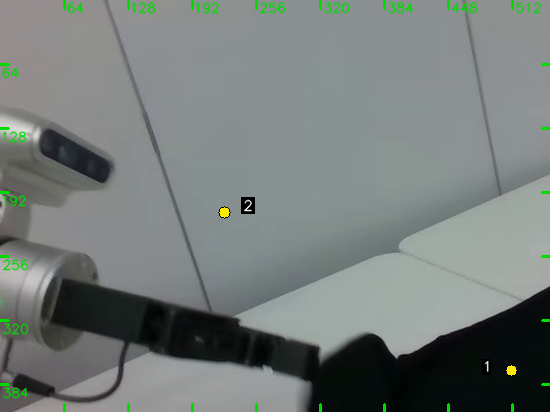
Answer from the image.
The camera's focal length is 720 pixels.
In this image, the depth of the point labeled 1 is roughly 50.9 cm.
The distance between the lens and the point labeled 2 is 79.4 cm.
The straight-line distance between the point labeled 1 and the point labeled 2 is 37.7 cm.
